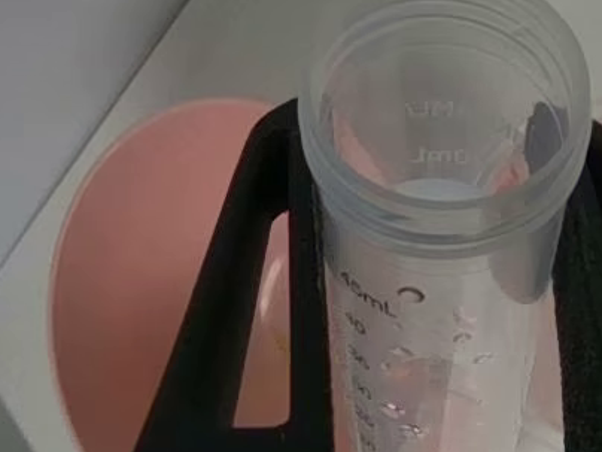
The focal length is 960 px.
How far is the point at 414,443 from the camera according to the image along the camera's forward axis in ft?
0.468

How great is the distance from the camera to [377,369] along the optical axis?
129mm

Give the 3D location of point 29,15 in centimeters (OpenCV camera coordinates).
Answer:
(-9.7, -7.6, 34.7)

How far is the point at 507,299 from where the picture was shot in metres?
0.115

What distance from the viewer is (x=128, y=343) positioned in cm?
36.1

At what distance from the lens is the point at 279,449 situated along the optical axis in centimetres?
7.9

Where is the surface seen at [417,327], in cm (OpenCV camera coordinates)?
(1.4, 1.2, 11.8)

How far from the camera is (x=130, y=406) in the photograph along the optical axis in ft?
1.163

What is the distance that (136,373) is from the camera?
0.360 metres

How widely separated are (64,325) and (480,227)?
0.266 meters

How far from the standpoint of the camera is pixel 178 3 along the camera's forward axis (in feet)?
1.309

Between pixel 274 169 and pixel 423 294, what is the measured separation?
2.4cm

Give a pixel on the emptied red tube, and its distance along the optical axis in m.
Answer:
[441,231], 0.103 m
